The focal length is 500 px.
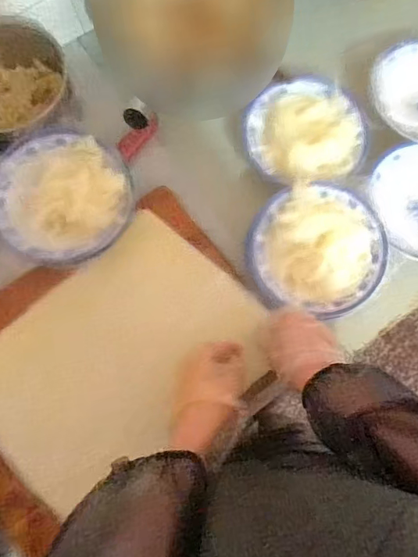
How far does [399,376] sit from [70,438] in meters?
1.008

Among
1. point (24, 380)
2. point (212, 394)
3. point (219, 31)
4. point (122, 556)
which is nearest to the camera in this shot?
point (122, 556)

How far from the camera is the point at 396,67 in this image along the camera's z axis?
727 mm

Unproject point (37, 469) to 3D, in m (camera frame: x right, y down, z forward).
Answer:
(-0.197, 0.220, 0.604)

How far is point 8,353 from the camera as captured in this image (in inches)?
24.74

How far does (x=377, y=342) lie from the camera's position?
1.375m

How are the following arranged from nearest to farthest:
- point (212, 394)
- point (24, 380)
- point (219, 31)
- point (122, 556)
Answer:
1. point (122, 556)
2. point (212, 394)
3. point (24, 380)
4. point (219, 31)

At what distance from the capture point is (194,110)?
0.716 m

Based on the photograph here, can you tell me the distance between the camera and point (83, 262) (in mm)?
646

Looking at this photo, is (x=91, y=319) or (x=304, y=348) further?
(x=91, y=319)

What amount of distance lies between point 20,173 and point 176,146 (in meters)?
0.210

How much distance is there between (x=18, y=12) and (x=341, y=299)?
553mm

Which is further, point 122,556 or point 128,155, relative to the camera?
point 128,155

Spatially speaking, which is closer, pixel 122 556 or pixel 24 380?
pixel 122 556

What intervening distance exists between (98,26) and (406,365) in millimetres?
1128

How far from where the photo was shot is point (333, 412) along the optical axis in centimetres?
46.5

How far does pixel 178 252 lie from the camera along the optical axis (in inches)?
25.27

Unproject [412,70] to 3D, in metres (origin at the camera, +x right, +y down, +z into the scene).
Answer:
(0.302, -0.308, 0.721)

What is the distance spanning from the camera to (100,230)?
0.627 m

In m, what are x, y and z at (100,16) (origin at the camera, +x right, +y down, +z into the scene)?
(-0.148, -0.362, 0.704)

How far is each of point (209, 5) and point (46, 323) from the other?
0.470 m

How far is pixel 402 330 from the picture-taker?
137.1 centimetres

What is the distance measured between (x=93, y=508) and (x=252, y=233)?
363 millimetres
